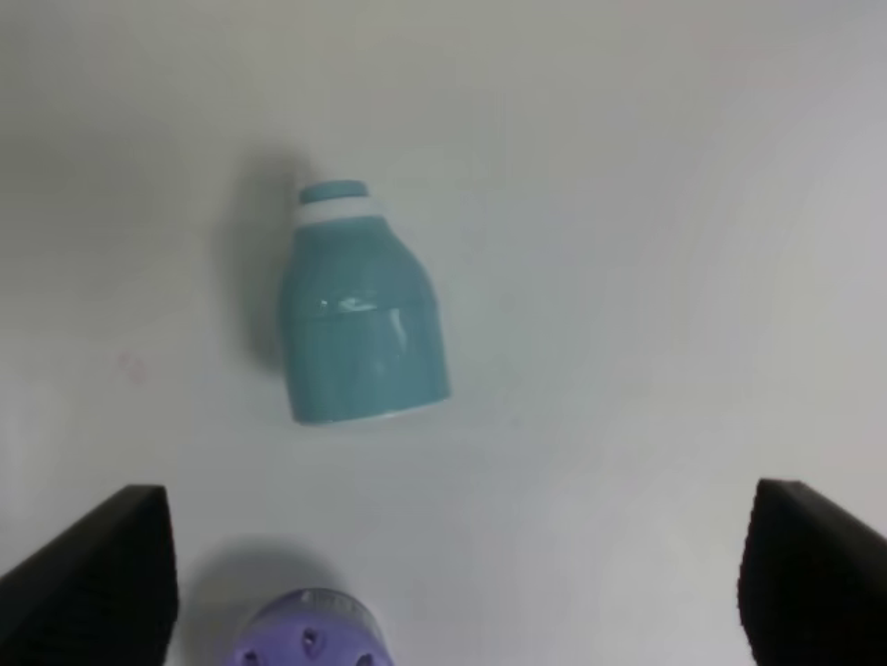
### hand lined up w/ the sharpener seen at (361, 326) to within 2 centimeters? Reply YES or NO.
NO

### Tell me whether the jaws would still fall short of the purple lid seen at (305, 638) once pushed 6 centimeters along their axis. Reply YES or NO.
YES

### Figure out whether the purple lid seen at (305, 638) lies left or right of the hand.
Left

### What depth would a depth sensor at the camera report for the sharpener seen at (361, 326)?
About 28.2 centimeters

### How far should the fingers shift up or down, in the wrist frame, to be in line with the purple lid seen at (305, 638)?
15.2 centimeters down

